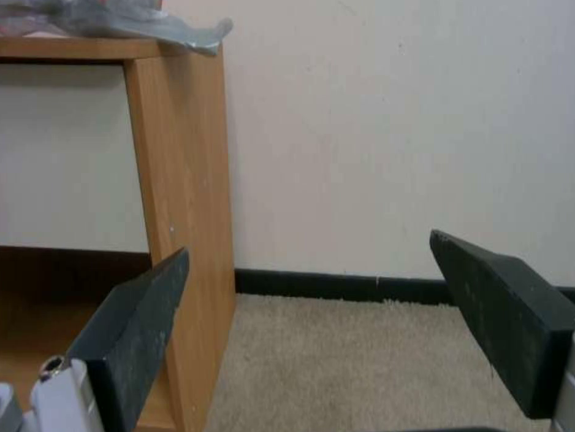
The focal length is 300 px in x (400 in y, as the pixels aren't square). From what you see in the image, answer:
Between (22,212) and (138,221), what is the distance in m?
0.14

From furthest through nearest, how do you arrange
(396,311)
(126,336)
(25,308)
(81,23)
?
(396,311)
(25,308)
(81,23)
(126,336)

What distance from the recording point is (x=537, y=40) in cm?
59.5

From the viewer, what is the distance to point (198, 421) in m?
0.47

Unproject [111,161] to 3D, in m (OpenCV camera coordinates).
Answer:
(-0.188, -0.043, 0.317)

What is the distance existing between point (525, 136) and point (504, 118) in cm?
6.1

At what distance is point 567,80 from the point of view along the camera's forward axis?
0.62m

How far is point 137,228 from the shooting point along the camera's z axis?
0.34m

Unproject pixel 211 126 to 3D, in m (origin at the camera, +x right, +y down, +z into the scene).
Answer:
(-0.130, -0.114, 0.510)

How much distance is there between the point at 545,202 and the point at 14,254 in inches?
44.83

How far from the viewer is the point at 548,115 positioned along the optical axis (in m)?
0.64

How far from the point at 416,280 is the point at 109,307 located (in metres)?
0.79

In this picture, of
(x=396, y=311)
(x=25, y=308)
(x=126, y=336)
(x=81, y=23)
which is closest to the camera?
(x=126, y=336)

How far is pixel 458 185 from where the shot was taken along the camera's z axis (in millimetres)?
695

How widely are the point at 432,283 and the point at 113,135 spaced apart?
0.75 m

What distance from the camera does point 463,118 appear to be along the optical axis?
64.7 cm

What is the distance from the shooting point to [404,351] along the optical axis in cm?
65.1

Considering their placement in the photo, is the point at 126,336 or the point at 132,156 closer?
the point at 126,336

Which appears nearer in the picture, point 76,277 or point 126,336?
point 126,336

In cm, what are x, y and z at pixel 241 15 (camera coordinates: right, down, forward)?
(-9.2, -29.9, 59.2)

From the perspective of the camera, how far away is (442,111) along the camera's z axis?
2.112 ft

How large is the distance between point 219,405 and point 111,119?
406mm
